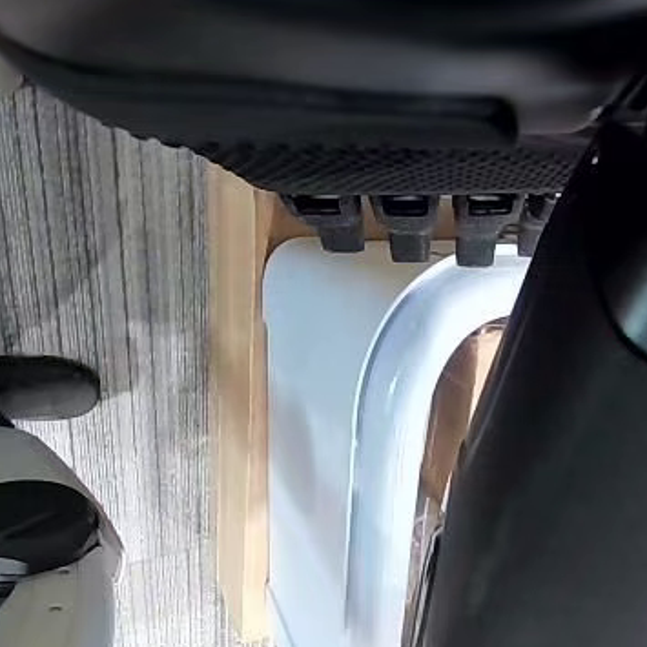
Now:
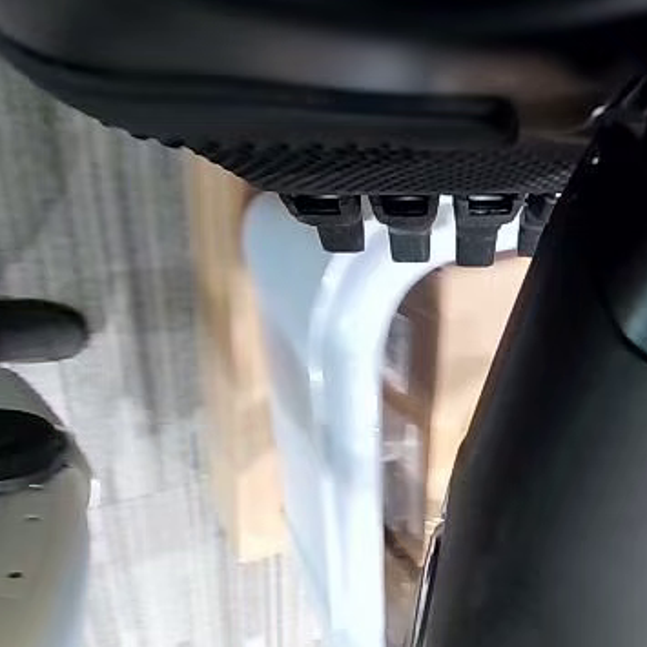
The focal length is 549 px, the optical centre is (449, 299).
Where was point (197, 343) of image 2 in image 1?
[209, 403]
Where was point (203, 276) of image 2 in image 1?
[219, 334]
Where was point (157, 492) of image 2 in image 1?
[155, 560]
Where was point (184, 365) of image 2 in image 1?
[194, 426]
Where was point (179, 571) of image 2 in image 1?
[172, 646]
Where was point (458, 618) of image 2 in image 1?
on the gripper
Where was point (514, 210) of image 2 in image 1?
on the gripper
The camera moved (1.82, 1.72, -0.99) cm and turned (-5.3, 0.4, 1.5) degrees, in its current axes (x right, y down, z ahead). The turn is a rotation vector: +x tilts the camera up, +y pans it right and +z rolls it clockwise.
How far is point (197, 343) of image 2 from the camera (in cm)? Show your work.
In image 1: (209, 403)
Lens distortion: small
With the camera's turn undone = (209, 403) rotated by (5.3, -0.4, -1.5) degrees = (210, 358)
Disparity in y = 358 - 343 = 15 px
Pixels from centre = 358 - 299 = 59 px
Depth = (focal length * move down - pixels from centre * move ahead) / disparity = (549 * 1.72 - 59 * (-0.99)) / 15 = (944.28 - (-58.41)) / 15 = 1002.69 / 15 = 66.8 cm
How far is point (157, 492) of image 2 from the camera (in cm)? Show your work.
In image 1: (155, 560)
Lens distortion: small
With the camera's turn undone = (155, 560) rotated by (5.3, -0.4, -1.5) degrees = (168, 508)
Disparity in y = 508 - 492 = 16 px
Pixels from centre = 508 - 299 = 209 px
Depth = (focal length * move down - pixels from centre * move ahead) / disparity = (549 * 1.72 - 209 * (-0.99)) / 16 = (944.28 - (-206.91)) / 16 = 1151.19 / 16 = 71.9 cm
